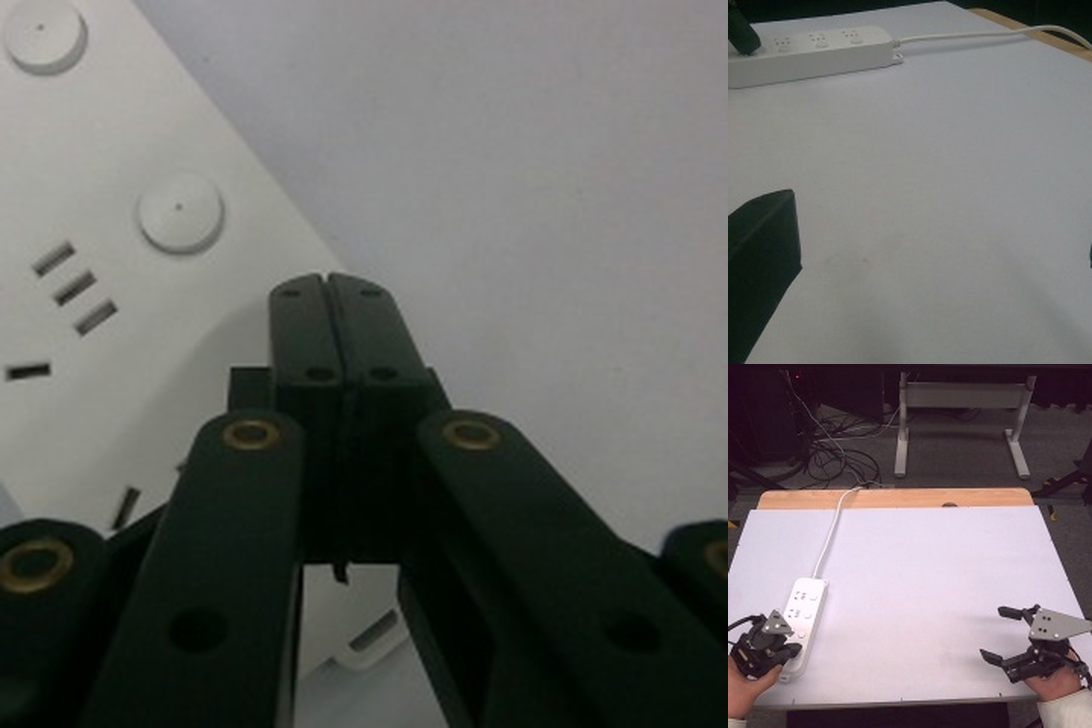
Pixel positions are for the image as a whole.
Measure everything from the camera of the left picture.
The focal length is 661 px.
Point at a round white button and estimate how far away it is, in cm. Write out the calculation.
Location: (180, 214)
Edges: (138, 214), (222, 214)
Size in pixels = 222 − 138 = 84 px
Real size ≈ 1.5 cm
Depth = focal length × real size / size in pixels = 661 × 1.5 / 84 = 11.8 cm
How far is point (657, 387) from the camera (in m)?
0.138
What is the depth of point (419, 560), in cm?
7.6
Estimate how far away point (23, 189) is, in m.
0.117
